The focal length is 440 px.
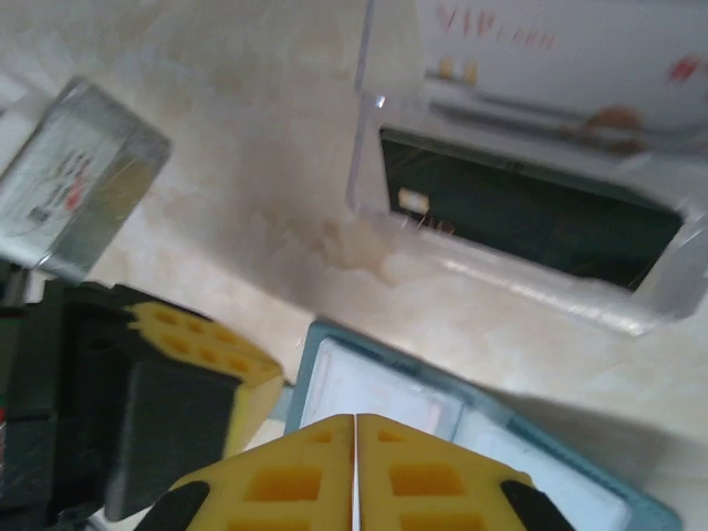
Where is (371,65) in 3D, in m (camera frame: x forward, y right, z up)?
(0.187, 0.007, 0.088)

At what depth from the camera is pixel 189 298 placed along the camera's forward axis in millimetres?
257

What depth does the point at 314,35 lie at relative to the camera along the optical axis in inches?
7.79

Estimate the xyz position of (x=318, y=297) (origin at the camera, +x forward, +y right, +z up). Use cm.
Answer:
(21.4, -1.8, -1.3)

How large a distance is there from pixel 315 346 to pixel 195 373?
8.6cm

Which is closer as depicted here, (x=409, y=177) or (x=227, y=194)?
(x=409, y=177)

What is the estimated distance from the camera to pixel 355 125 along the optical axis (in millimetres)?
193

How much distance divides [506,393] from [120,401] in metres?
0.139

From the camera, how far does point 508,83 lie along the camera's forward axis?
126 mm

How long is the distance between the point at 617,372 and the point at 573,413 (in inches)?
0.90

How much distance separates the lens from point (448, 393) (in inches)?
7.12

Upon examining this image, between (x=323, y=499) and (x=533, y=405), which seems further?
(x=533, y=405)

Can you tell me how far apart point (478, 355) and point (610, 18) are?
0.124 meters

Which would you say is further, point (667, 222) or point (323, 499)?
point (667, 222)

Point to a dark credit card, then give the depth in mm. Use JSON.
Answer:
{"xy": [520, 216], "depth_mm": 133}

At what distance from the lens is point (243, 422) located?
0.146 metres

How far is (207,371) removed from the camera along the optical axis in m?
0.136

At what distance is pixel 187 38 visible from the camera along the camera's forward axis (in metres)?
0.234
